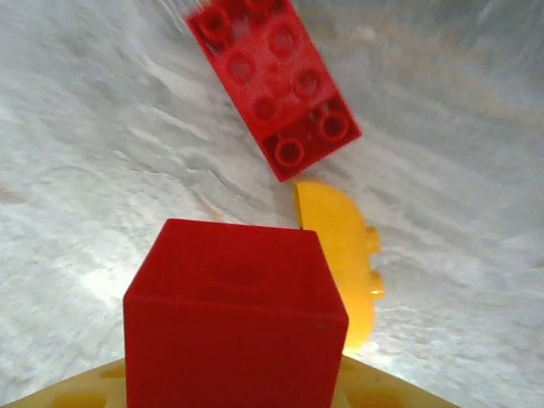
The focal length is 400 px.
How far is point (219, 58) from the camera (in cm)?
13.1
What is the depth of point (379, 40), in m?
0.141
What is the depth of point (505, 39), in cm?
13.7
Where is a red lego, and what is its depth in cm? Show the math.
Pixel: (235, 317)
Endpoints: (125, 342), (343, 342)
Apparent span = 343 - 125 = 218 px
Physical span ≈ 2.9 cm
Depth = focal length × physical span / apparent span = 400 × 2.9 / 218 = 5.3 cm
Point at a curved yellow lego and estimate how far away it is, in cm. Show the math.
Pixel: (327, 214)
Endpoints: (322, 184), (372, 323)
Apparent span = √((372 - 322)² + (323 - 184)²) = 148 px
Physical span ≈ 4.9 cm
Depth = focal length × physical span / apparent span = 400 × 4.9 / 148 = 13.2 cm
